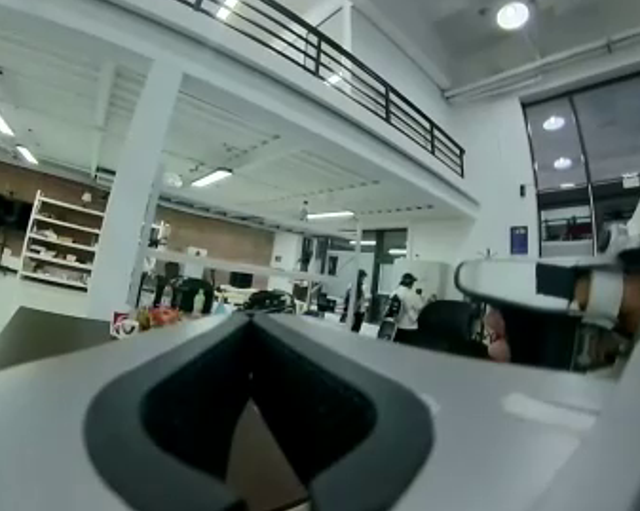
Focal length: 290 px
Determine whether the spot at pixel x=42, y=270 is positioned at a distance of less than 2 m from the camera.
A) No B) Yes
A
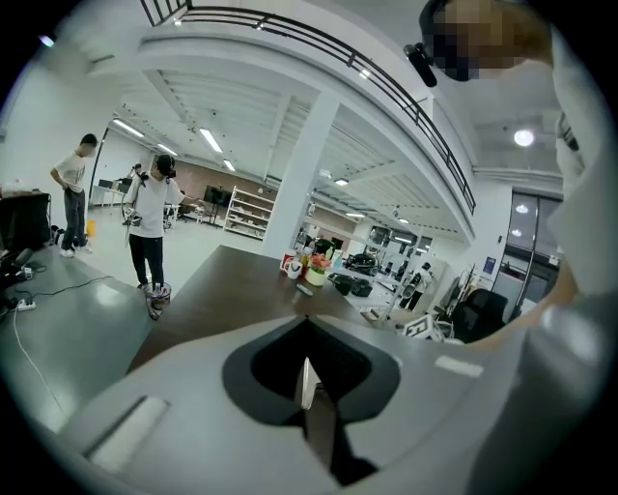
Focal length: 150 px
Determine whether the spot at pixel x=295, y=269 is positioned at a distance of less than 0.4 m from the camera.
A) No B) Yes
A
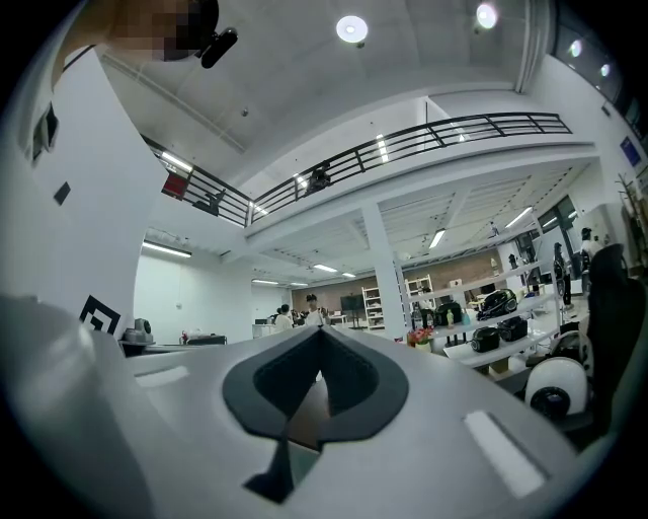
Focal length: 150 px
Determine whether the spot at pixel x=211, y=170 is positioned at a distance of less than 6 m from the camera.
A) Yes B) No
A
